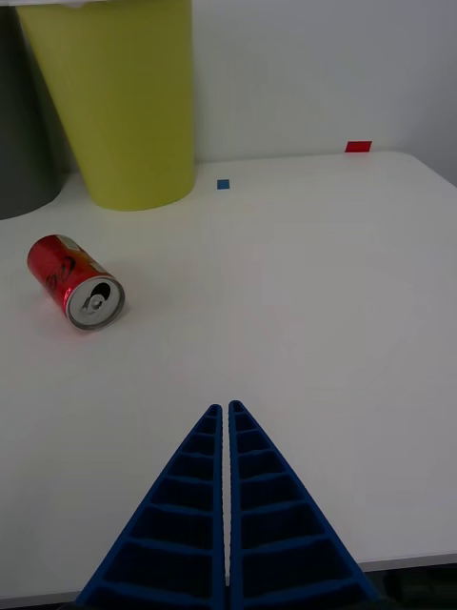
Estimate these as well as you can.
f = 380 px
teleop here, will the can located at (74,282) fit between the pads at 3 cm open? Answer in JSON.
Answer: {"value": false}
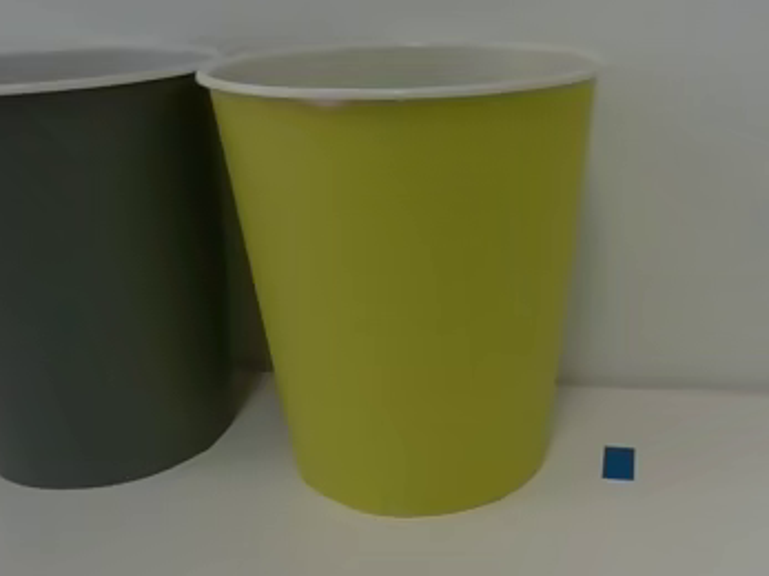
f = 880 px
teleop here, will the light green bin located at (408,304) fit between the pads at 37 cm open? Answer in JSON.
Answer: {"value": true}
